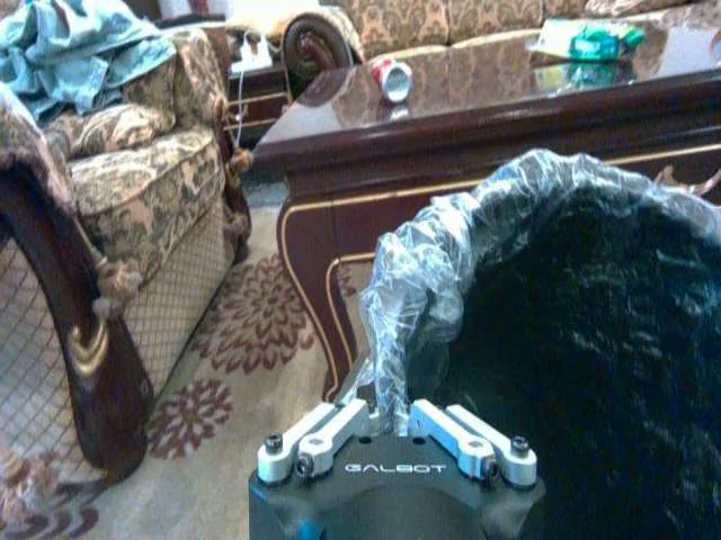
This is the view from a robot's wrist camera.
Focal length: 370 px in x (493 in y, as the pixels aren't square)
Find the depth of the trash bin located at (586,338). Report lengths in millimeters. 248 mm
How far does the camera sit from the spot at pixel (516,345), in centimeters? 26.5 cm
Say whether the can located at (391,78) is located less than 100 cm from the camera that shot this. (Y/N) Y
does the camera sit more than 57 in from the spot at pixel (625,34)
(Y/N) N
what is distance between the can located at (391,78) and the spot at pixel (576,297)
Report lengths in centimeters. 55.8 cm
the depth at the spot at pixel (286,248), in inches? 29.4 in
